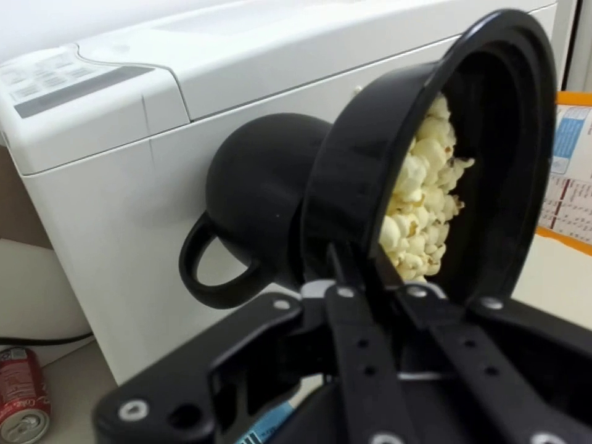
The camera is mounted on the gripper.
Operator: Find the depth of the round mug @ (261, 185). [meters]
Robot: Around 0.244 m
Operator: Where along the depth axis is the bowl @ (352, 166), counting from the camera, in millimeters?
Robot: Around 166 mm
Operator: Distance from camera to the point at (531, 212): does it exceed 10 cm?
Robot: Yes
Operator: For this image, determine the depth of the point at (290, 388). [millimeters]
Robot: Around 123 mm
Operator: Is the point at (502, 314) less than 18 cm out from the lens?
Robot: Yes
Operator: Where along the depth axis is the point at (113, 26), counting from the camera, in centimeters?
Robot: Around 51.6 cm
